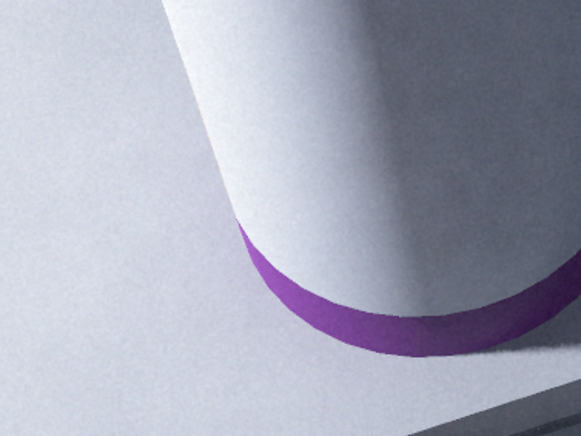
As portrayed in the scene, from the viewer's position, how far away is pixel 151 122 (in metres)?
0.39

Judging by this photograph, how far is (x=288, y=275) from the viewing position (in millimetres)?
353

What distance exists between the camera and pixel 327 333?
365 mm

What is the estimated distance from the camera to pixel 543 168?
1.050ft

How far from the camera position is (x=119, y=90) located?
1.304ft

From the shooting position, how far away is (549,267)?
1.133 feet
